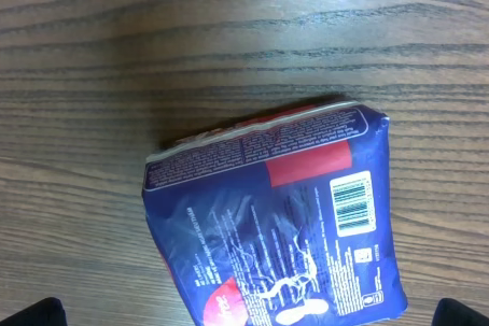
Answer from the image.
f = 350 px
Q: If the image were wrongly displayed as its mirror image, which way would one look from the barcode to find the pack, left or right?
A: Right.
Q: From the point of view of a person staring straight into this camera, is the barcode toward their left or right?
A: Left.
